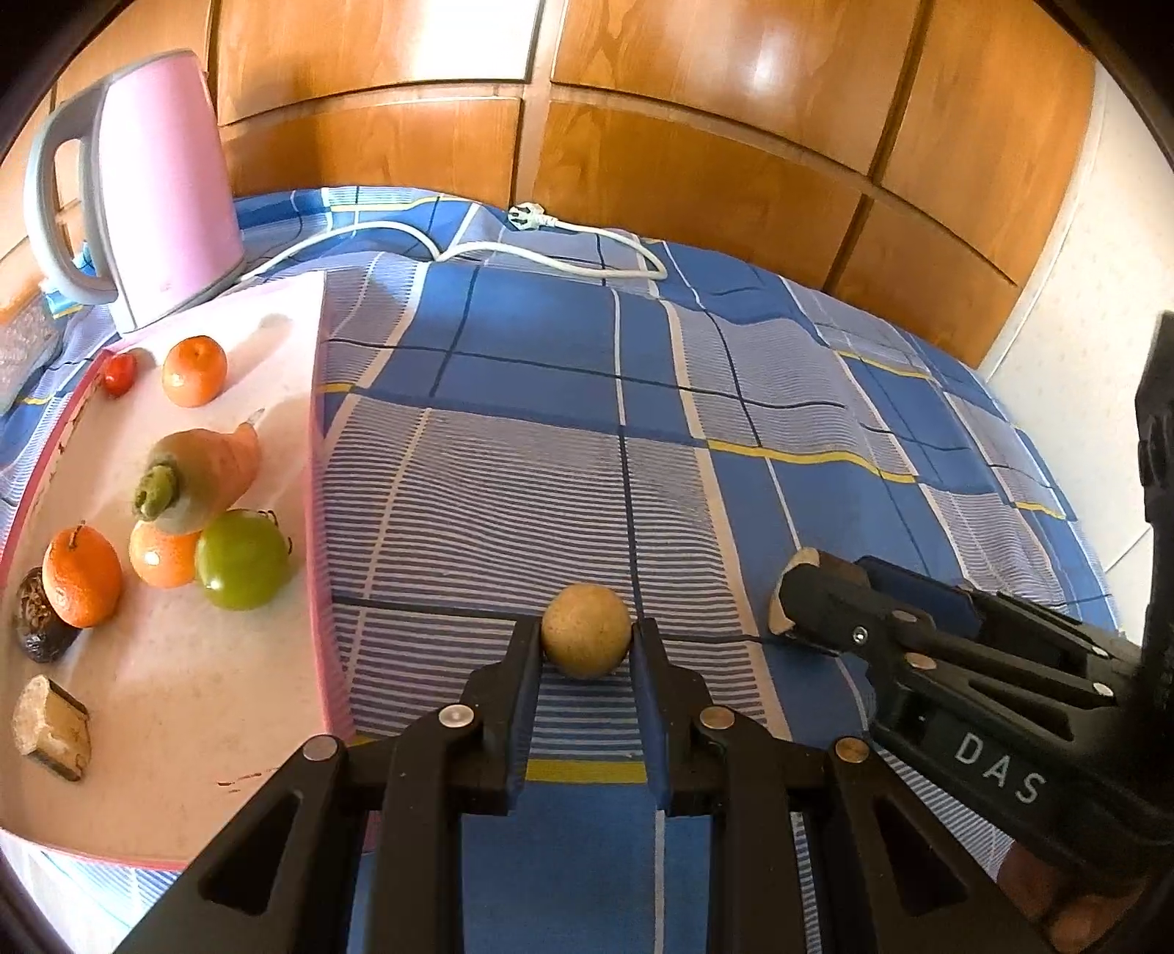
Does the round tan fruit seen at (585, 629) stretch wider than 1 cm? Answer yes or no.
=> yes
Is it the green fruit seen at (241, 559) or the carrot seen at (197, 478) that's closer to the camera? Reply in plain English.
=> The carrot is closer to the camera.
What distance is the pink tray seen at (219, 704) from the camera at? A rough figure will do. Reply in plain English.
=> Depth: 10 cm.
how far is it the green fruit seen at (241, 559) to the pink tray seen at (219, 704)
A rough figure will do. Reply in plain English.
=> I'd say 5 cm.
